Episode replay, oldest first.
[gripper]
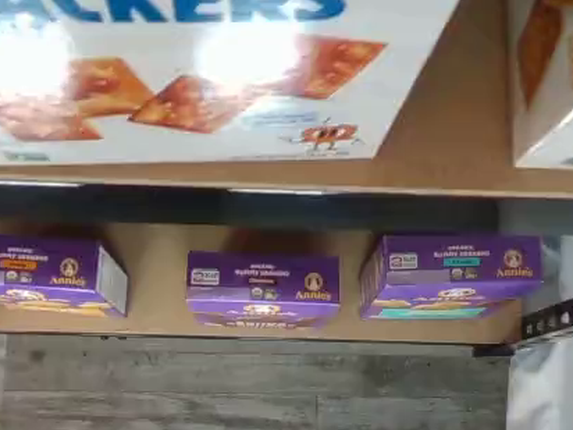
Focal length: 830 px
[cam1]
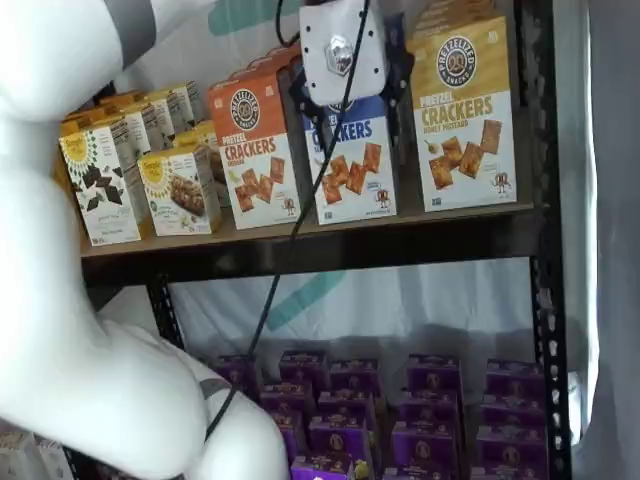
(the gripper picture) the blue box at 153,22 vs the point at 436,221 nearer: blue box at 153,22
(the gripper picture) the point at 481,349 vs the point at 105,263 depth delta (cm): 21.5
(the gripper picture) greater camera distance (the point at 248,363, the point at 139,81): point at 248,363
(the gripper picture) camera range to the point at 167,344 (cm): 100.0
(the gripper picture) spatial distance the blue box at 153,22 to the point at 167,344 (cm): 83.8
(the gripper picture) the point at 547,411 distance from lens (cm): 92.2
